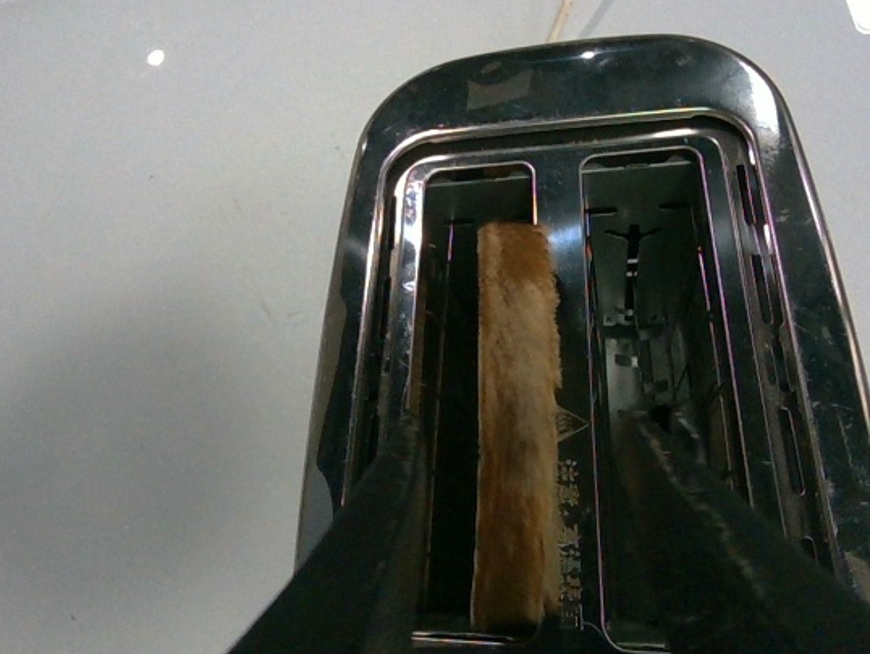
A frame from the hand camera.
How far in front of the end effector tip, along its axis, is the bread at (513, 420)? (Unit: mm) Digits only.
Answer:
42
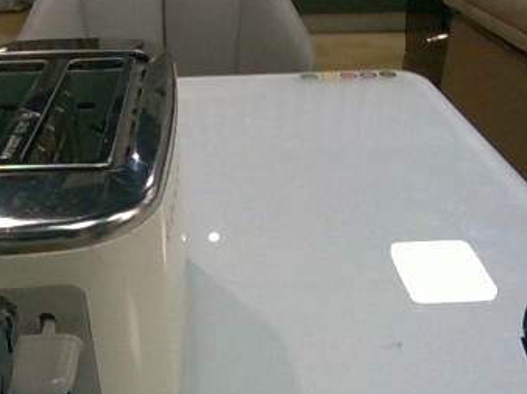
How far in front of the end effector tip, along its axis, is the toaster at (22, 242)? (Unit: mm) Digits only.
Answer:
123
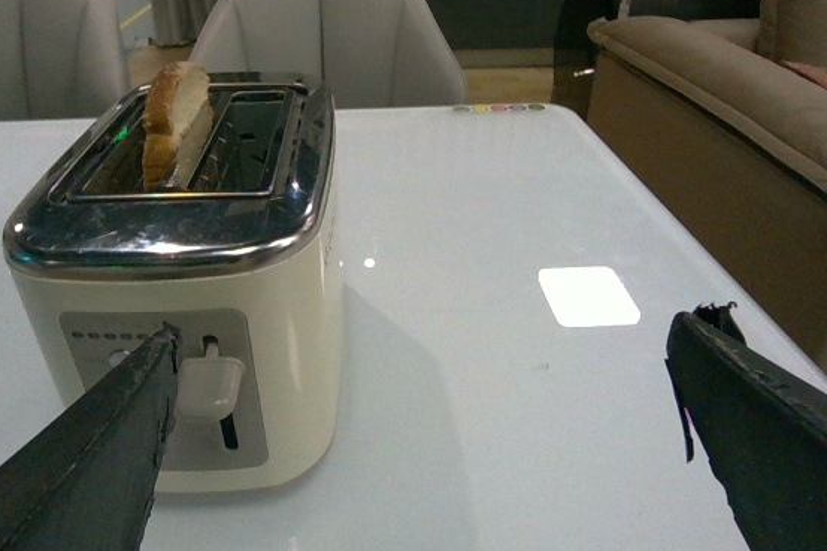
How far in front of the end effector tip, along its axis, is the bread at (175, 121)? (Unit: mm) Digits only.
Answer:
232
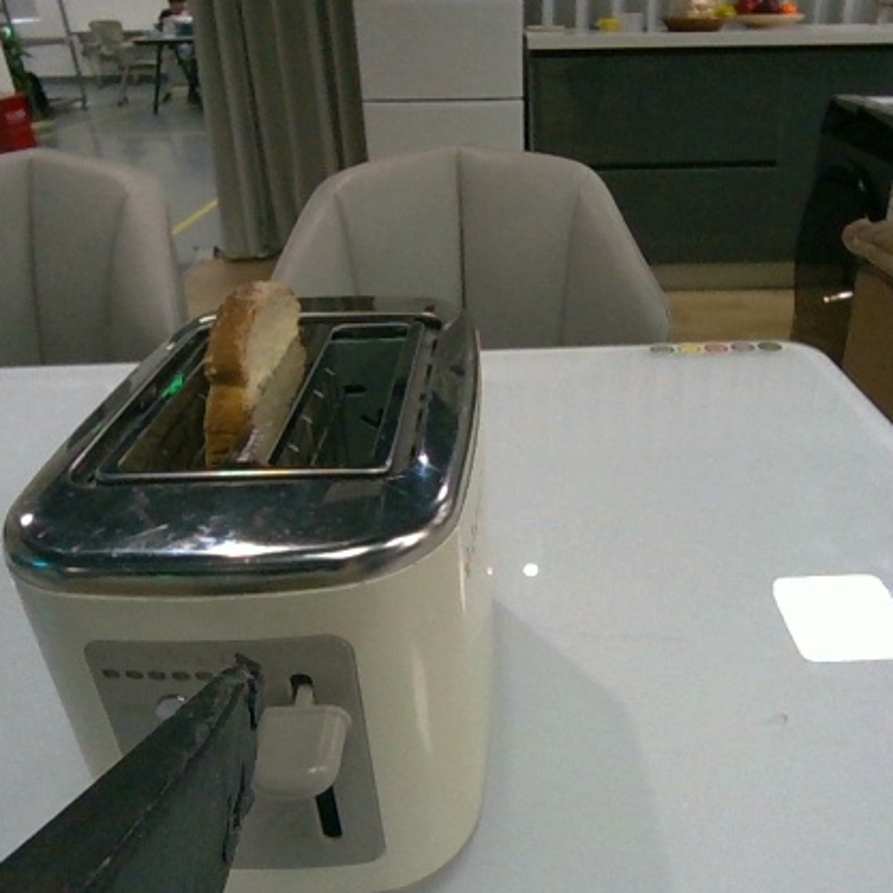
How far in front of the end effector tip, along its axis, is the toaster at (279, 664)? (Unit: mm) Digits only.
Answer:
118
